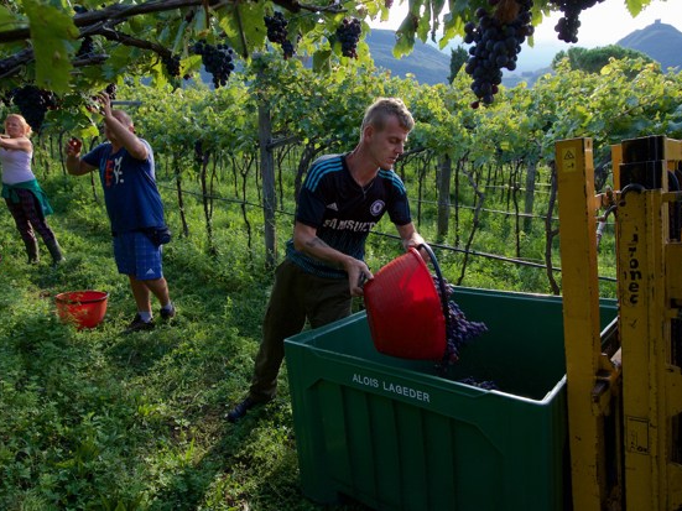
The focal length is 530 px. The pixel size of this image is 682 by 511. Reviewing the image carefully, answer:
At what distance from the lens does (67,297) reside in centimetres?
455

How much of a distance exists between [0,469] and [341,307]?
1.79m

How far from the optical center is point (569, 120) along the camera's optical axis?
175 inches

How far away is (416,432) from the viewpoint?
199 cm

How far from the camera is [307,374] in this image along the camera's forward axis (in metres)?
2.33

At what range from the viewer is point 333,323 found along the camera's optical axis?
2566 mm

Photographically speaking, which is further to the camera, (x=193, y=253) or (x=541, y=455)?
(x=193, y=253)

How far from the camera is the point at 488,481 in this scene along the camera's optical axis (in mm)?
1821

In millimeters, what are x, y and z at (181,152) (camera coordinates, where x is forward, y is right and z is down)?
(7349, -2171, -1401)

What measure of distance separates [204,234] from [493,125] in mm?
4113

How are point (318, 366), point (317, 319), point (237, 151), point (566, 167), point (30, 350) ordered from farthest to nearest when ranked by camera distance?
point (237, 151)
point (30, 350)
point (317, 319)
point (318, 366)
point (566, 167)

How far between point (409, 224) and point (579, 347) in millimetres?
1425

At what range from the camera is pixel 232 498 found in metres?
2.66

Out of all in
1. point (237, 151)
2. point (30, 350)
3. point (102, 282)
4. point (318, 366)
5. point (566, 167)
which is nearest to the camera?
point (566, 167)

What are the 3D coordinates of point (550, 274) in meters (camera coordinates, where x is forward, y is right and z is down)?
(4.59, 1.84, 0.16)

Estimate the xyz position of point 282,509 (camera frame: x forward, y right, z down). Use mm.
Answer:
(2563, -277, 1216)

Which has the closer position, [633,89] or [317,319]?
[317,319]

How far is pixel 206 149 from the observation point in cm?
724

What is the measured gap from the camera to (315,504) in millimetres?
2527

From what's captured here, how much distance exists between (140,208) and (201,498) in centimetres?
238

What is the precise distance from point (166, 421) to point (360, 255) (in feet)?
5.13

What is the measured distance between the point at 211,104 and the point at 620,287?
26.7 ft

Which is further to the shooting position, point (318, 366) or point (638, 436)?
point (318, 366)
